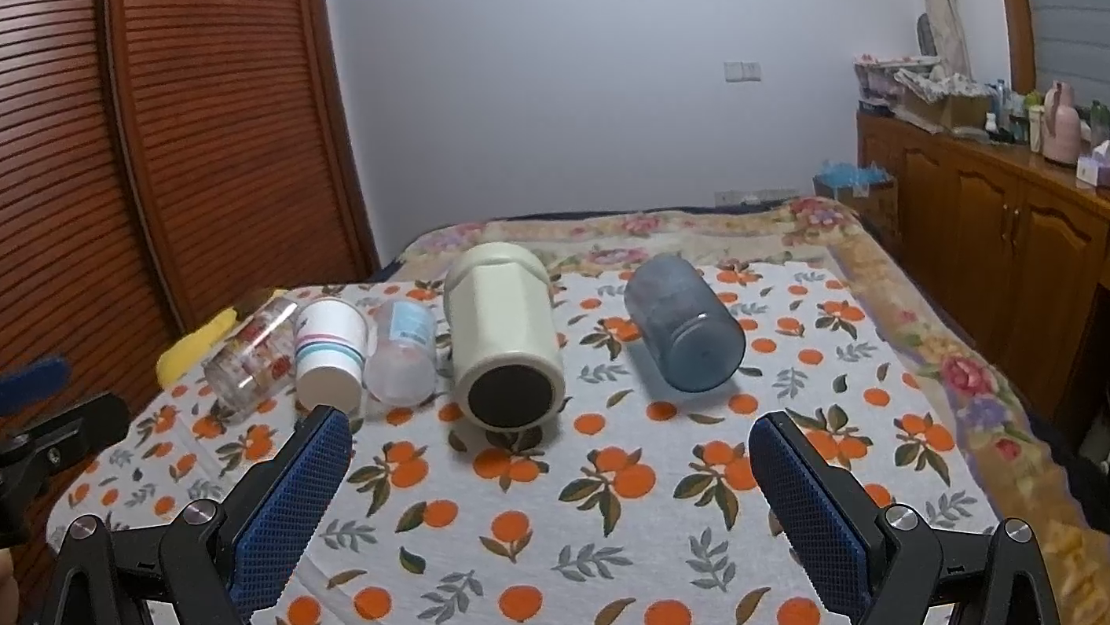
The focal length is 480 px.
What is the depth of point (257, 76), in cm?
100.6
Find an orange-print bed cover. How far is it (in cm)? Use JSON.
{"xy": [603, 538], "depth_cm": 22.4}
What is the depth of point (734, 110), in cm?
206.3
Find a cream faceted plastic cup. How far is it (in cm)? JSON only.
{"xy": [503, 347], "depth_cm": 28.6}
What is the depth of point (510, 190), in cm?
239.2
